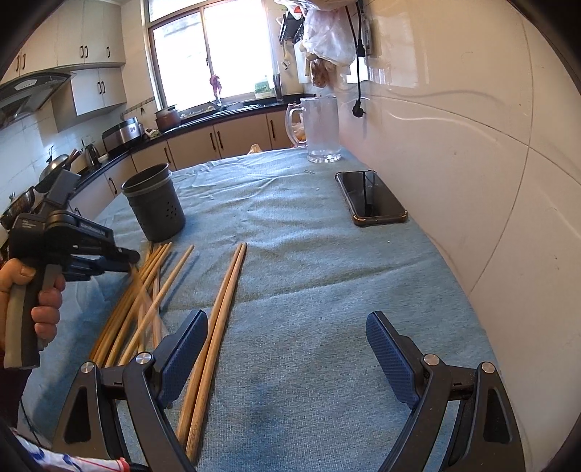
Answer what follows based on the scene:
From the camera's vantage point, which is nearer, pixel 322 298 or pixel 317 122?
pixel 322 298

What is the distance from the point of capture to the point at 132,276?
237 millimetres

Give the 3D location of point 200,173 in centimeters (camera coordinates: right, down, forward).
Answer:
(-22.2, -20.1, 52.5)

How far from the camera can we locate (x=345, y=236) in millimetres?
262

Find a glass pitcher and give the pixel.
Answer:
(321, 129)

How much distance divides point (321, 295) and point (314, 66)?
1084mm

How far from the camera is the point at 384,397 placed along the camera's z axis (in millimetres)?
122

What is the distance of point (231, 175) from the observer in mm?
473

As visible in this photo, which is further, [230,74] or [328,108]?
[230,74]

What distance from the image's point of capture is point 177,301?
0.702 ft

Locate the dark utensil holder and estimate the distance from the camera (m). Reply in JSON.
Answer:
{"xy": [156, 207], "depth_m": 0.275}

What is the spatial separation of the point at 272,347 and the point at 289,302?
0.153ft

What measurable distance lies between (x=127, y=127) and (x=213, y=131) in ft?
2.424

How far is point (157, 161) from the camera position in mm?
1379

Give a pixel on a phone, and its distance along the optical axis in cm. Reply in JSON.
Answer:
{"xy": [370, 198], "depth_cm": 30.7}

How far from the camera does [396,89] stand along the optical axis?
36.6 cm

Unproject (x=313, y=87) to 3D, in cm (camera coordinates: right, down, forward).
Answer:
(18.0, -108.4, 118.0)

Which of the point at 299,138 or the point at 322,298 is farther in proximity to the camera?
the point at 299,138

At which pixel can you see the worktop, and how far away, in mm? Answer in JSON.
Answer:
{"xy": [327, 291], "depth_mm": 204}

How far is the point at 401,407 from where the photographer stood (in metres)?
0.113

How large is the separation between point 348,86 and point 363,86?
0.151m
